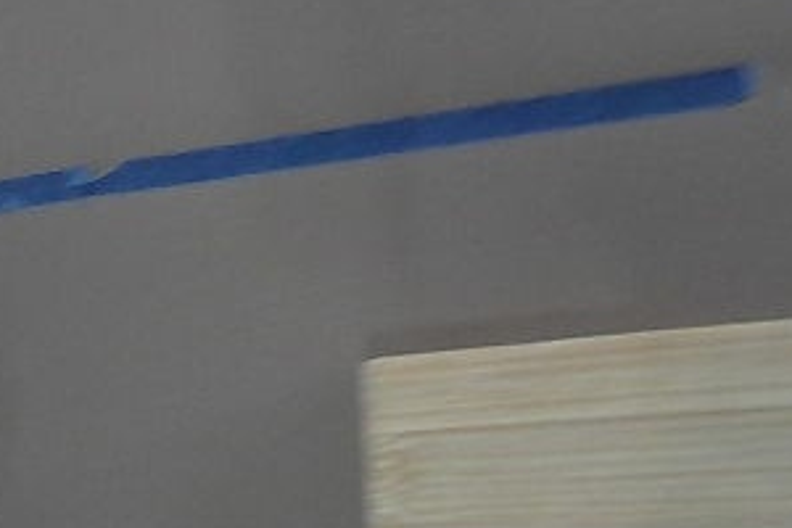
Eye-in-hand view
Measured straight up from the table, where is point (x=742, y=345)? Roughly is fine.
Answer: 3 centimeters.
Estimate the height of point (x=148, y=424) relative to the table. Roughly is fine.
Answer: 0 centimeters.
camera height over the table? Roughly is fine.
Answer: 33 centimeters.
